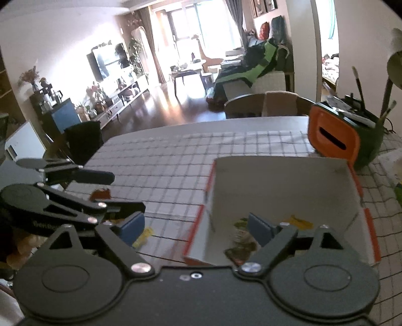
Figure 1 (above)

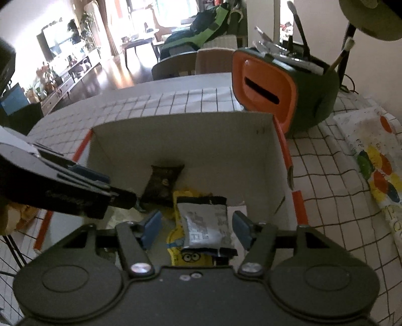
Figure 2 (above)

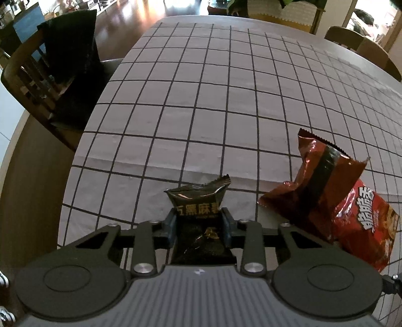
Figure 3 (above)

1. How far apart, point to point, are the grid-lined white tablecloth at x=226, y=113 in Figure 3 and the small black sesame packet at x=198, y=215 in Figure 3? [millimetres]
140
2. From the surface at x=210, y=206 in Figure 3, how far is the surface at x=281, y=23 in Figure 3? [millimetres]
1951
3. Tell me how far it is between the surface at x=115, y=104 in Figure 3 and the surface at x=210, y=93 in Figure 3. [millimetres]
127
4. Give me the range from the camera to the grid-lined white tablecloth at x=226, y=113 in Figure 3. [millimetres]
220
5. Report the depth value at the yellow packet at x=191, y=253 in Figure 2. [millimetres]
199
